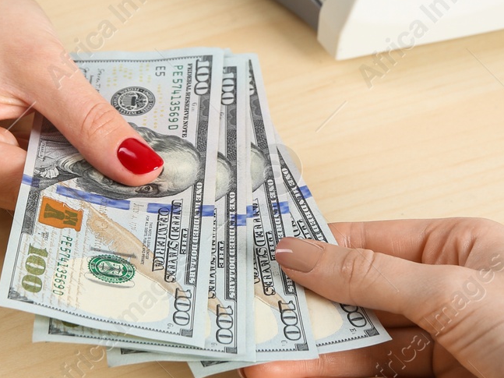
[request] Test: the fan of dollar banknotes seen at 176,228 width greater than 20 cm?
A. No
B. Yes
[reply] A
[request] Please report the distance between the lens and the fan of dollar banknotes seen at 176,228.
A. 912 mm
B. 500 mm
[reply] B
